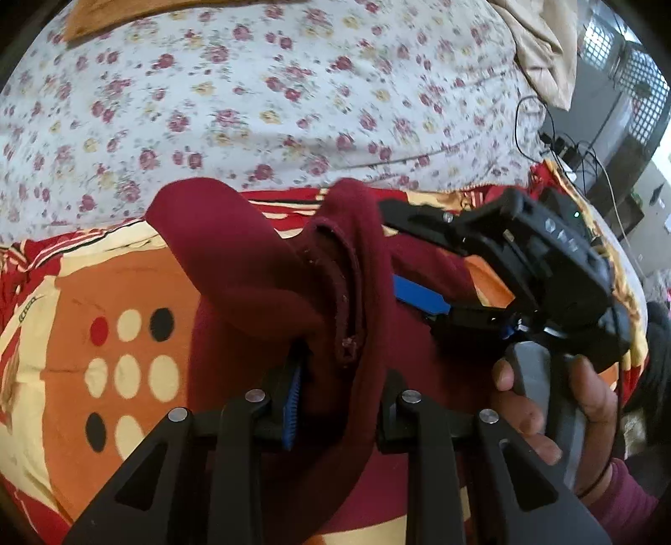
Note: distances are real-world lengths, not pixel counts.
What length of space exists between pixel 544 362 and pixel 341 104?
37.3 cm

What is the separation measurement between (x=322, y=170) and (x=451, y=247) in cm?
26.7

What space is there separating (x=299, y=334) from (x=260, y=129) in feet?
0.92

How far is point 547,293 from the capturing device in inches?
4.06

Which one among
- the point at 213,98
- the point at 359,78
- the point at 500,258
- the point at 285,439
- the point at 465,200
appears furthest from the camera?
the point at 465,200

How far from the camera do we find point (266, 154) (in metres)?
0.29

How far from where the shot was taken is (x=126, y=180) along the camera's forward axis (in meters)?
0.23

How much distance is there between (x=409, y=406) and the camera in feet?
0.24

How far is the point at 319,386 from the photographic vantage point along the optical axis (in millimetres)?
101

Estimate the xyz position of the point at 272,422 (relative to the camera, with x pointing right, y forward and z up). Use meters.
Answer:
(-0.019, 0.069, -0.043)

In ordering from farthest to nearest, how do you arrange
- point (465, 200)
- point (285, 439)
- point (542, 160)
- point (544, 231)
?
point (542, 160), point (465, 200), point (544, 231), point (285, 439)

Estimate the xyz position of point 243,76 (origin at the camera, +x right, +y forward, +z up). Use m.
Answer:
(-0.121, 0.245, 0.270)

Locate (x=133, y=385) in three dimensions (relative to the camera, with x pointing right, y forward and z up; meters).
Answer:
(-0.161, 0.145, -0.083)

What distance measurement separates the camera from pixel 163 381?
15.6cm

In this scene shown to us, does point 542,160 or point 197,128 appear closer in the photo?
point 197,128

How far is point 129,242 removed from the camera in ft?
0.79

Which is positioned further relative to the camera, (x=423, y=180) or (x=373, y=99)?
(x=423, y=180)

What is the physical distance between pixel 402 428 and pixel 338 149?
1.108 feet

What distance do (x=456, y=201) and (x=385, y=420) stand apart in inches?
17.08

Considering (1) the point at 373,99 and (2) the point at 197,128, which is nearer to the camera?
(2) the point at 197,128

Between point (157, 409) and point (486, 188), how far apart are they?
1.916ft

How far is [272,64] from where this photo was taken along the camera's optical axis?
0.25 metres

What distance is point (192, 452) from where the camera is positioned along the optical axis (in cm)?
5.4
